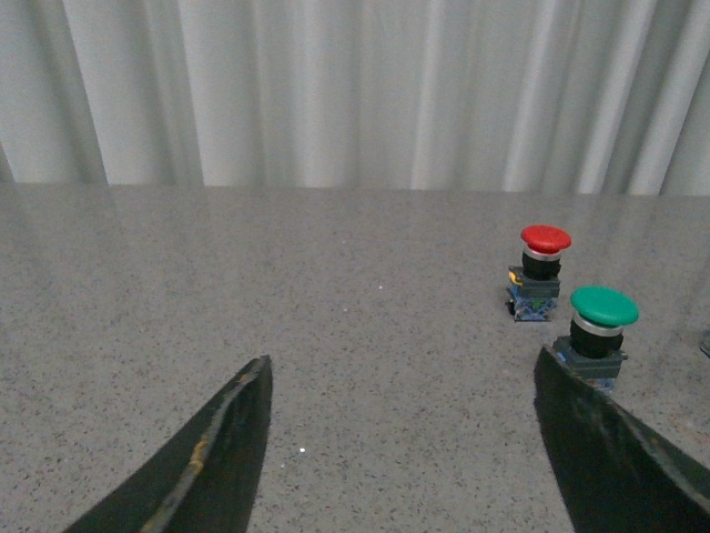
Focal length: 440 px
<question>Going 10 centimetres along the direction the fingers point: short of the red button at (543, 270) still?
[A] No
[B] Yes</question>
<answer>[B] Yes</answer>
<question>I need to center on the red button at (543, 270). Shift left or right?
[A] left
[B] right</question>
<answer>[B] right</answer>
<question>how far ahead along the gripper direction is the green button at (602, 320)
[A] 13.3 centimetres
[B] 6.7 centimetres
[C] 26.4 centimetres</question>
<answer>[A] 13.3 centimetres</answer>
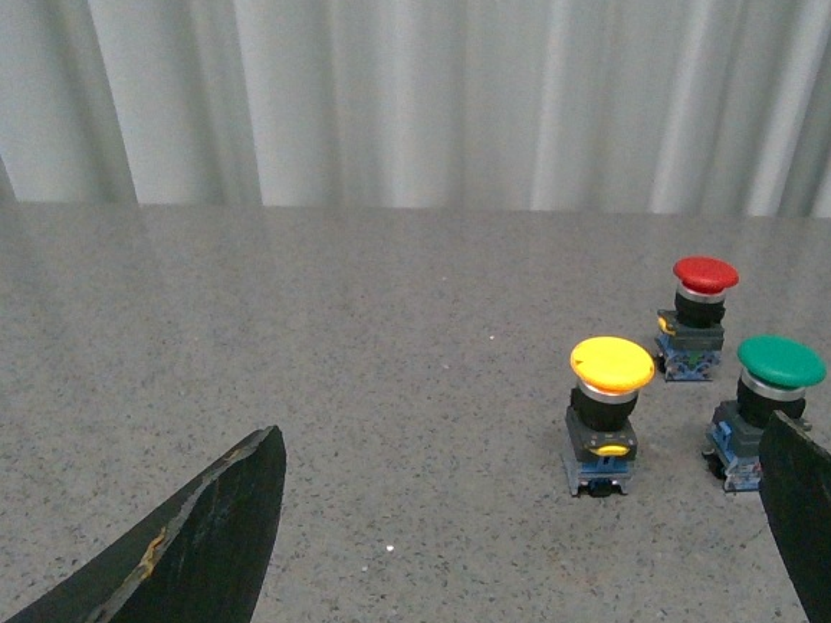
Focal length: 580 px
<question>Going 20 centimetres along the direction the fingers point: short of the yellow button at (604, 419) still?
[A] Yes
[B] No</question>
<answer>[B] No</answer>
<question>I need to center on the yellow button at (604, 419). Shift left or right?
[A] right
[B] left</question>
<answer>[A] right</answer>
